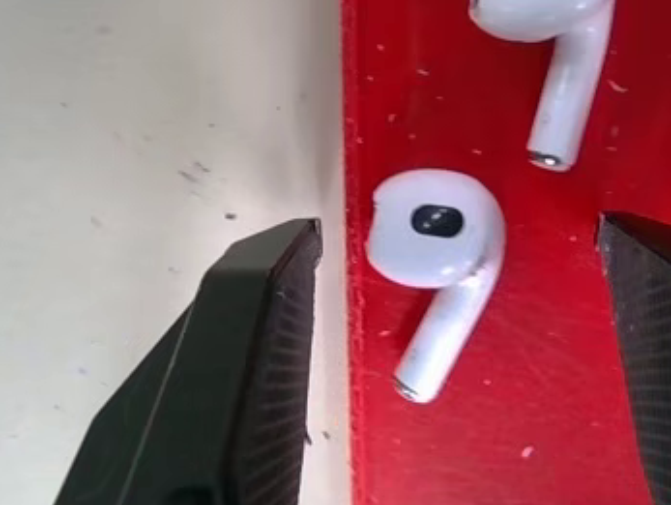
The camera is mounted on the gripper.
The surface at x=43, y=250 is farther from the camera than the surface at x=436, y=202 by 26 mm.
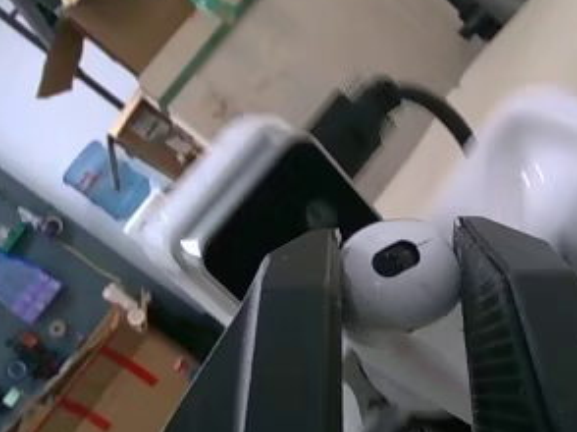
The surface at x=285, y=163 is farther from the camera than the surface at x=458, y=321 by 56 mm.
